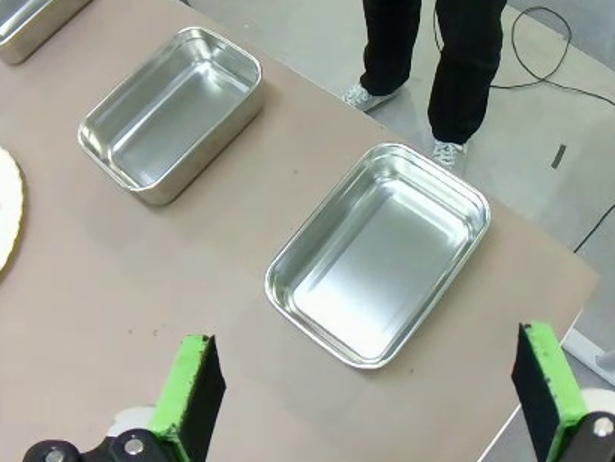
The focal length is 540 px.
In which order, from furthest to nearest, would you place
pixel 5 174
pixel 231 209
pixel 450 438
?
pixel 5 174, pixel 231 209, pixel 450 438

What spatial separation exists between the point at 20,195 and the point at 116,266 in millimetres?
154

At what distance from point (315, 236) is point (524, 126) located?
4.198 feet

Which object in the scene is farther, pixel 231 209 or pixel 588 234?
pixel 588 234

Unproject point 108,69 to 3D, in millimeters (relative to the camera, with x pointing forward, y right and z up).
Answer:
(625, -251, 197)

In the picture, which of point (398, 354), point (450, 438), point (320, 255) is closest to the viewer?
point (450, 438)

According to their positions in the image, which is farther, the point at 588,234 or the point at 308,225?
the point at 588,234

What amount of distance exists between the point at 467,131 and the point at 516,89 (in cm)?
33.9

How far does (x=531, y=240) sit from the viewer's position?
19.08 inches

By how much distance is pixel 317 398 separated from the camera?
0.458m

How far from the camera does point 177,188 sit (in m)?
0.530

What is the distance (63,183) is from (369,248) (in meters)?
0.348

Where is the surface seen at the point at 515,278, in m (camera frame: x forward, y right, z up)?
(0.475, 0.191, -0.046)

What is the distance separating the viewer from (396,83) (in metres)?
1.521

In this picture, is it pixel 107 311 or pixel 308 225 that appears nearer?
pixel 308 225

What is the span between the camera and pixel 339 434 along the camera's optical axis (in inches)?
17.49

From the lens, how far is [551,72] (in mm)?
1594

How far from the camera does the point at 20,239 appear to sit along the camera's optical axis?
55.1 cm

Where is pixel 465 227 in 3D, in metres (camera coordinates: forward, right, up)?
(0.487, 0.146, 0.002)

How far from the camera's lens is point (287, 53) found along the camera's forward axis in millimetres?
1751

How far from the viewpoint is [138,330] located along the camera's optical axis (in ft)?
1.635

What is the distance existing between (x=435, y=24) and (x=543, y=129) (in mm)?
519
